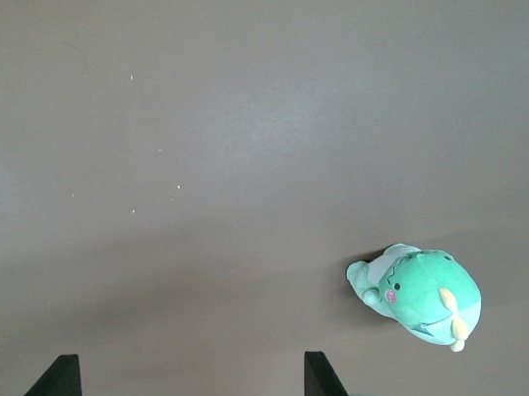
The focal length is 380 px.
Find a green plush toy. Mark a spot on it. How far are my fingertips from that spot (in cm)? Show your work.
Where the fingertips would meet: at (192, 360), depth ≈ 16.4 cm
Green plush toy: at (419, 288), depth ≈ 42.8 cm
Forward = object depth − fingertip depth = 42.8 − 16.4 = 26.4 cm
Right of the fingertips ≈ 23.9 cm
Down from the fingertips ≈ 1.6 cm
Straight-line distance = √(forward² + right² + down²) = √(26.4² + 23.9² + 1.6²) = 35.6 cm
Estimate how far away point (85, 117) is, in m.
0.579
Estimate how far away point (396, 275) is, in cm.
45.5
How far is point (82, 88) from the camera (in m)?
0.572
